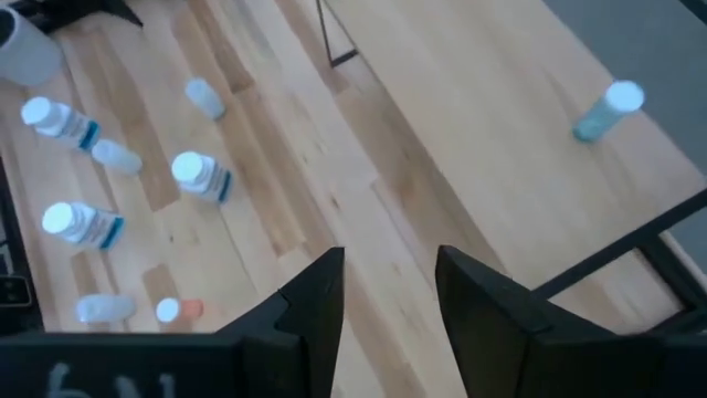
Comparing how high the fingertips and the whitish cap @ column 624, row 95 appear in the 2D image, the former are lower.
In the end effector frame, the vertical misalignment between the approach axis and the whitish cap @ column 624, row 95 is 4 cm up.
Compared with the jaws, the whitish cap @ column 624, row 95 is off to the right.
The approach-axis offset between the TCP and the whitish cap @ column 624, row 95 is 19 cm.
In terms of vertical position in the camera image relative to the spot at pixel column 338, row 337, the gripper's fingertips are further up.
